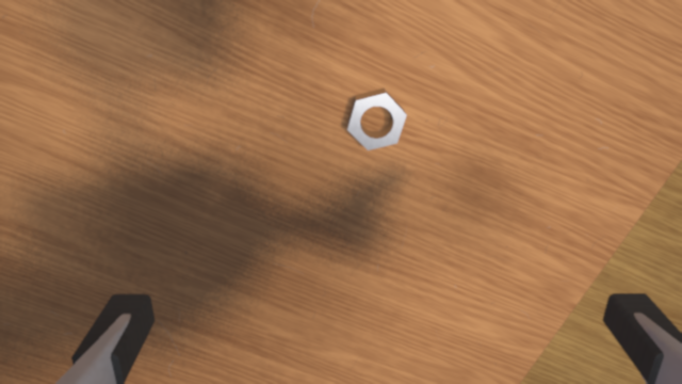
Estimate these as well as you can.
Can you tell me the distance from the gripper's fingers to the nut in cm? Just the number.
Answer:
15.0
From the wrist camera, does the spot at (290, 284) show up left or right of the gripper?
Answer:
left
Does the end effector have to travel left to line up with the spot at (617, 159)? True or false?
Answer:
False
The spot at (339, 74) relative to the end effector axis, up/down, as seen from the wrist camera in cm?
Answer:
2.1 up
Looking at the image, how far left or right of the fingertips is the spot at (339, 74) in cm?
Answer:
0.9 to the left
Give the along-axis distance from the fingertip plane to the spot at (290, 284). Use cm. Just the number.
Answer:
15.4
